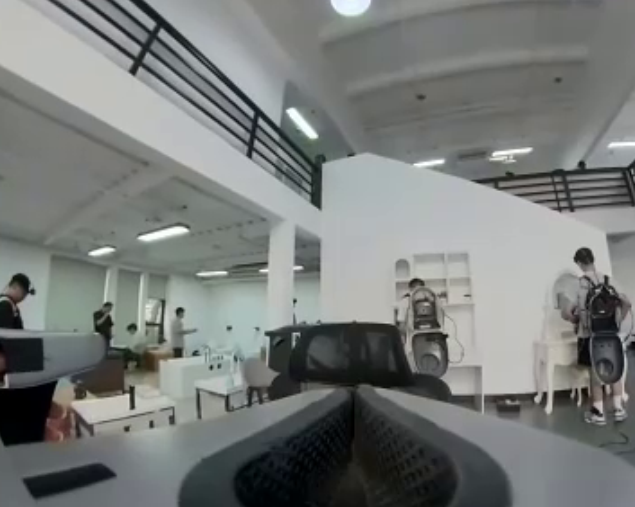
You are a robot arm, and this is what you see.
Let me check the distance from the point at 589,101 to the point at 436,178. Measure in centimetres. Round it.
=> 427 cm
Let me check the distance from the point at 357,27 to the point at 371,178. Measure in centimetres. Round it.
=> 288 cm
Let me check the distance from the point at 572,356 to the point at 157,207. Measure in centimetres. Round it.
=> 544 cm
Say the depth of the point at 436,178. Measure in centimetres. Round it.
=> 348 cm
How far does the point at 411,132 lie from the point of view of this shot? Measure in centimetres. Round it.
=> 583 cm
